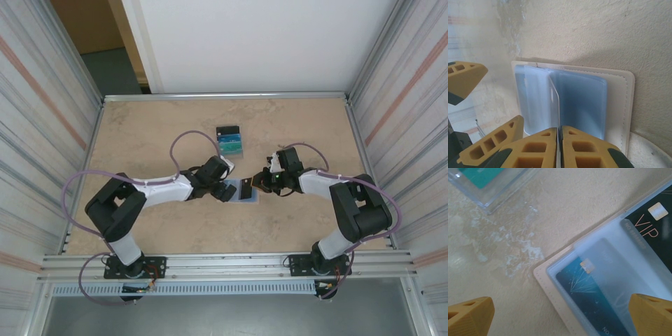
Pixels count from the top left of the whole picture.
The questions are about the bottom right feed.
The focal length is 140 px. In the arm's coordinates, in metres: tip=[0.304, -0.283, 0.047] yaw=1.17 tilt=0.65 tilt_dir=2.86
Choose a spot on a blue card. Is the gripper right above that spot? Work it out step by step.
Blue card: pixel (586, 288)
Going straight down, the gripper lands at: (562, 295)
Offset right in the image ≈ 0.021 m
Offset up in the image ≈ 0.005 m
Image right, in the arm's axes = (cos(yaw), sin(yaw)) = (cos(1.17), sin(1.17)) = (0.390, 0.921)
Image up, in the arm's axes = (-sin(yaw), cos(yaw)) = (-0.921, 0.390)
Move = offset right × image right + offset up × image up = 0.021 × (0.390, 0.921) + 0.005 × (-0.921, 0.390) = (0.004, 0.021) m
Goal = tip + move = (0.304, -0.283) + (0.004, 0.021) = (0.308, -0.262) m
Distance to move = √(0.004² + 0.021²) = 0.021 m
Lined up (within 0.02 m)? 0.021 ≥ 0.02, so no
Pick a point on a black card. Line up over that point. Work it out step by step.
Black card: pixel (652, 226)
Going straight down, the gripper lands at: (562, 295)
Offset right in the image ≈ 0.075 m
Offset up in the image ≈ 0.057 m
Image right, in the arm's axes = (cos(yaw), sin(yaw)) = (cos(1.17), sin(1.17)) = (0.390, 0.921)
Image up, in the arm's axes = (-sin(yaw), cos(yaw)) = (-0.921, 0.390)
Move = offset right × image right + offset up × image up = 0.075 × (0.390, 0.921) + 0.057 × (-0.921, 0.390) = (-0.023, 0.091) m
Goal = tip + move = (0.304, -0.283) + (-0.023, 0.091) = (0.281, -0.192) m
Distance to move = √((-0.023)² + 0.091²) = 0.094 m
Lined up to begin with (within 0.02 m)? 0.094 ≥ 0.02, so no
